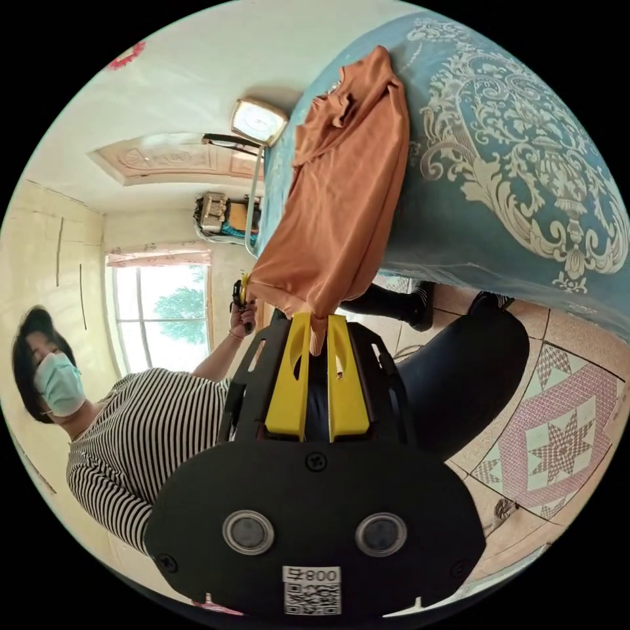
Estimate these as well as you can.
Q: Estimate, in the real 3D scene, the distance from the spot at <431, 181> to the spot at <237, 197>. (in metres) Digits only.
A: 3.396
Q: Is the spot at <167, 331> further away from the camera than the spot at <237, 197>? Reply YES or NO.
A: YES
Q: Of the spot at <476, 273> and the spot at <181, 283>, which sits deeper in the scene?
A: spot at <181, 283>
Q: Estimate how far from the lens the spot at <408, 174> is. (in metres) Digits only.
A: 0.251
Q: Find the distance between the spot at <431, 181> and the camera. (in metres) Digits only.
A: 0.216
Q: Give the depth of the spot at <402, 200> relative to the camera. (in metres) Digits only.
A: 0.272
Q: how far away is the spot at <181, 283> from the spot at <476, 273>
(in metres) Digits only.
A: 4.459
